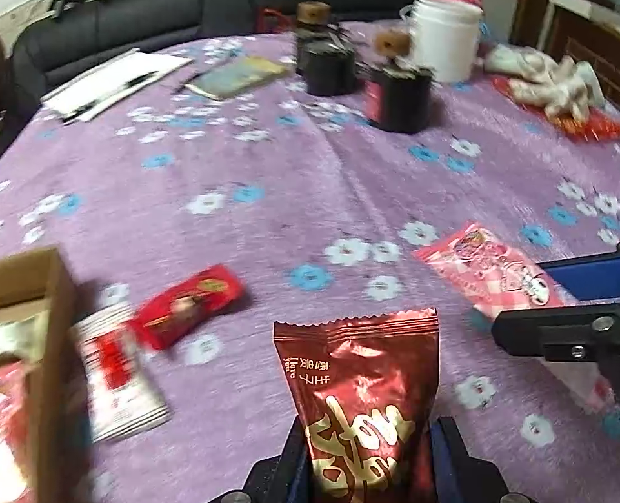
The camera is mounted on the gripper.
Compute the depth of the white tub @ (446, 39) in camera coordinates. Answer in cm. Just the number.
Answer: 40.6
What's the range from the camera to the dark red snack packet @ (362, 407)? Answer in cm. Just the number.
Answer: 10.2
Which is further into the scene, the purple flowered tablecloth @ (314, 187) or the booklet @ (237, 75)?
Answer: booklet
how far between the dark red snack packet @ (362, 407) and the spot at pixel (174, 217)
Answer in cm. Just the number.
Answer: 21.8
